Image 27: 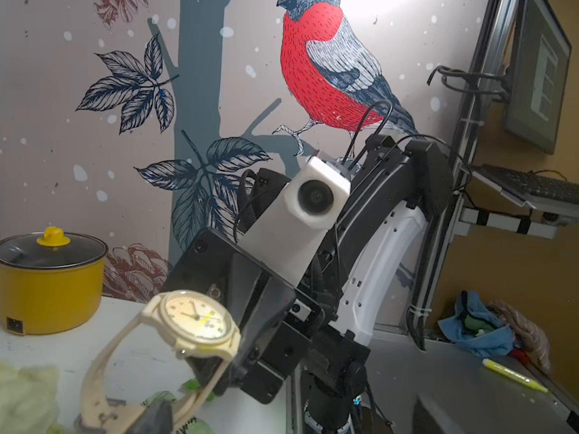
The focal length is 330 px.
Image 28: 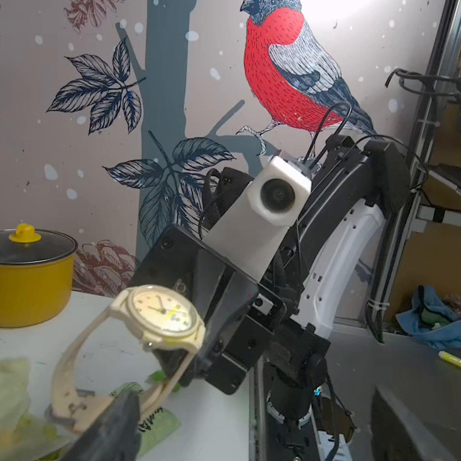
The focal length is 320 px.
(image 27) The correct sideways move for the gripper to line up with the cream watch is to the left.
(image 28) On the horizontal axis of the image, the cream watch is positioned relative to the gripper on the left.
